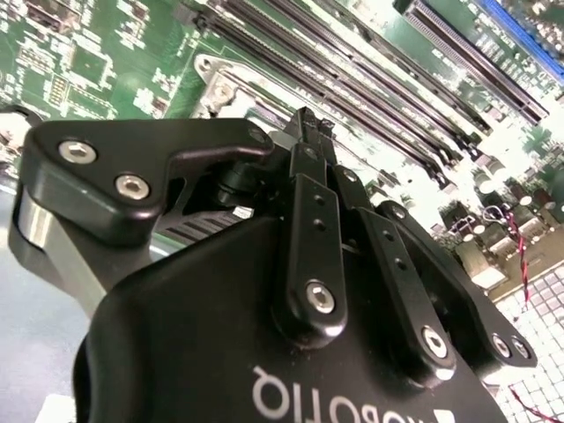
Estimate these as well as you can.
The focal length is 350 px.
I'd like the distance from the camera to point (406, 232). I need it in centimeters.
12.0 centimetres

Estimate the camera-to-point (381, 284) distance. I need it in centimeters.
8.8 centimetres

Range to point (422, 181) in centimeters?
19.9 centimetres

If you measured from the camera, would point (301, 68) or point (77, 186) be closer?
point (77, 186)

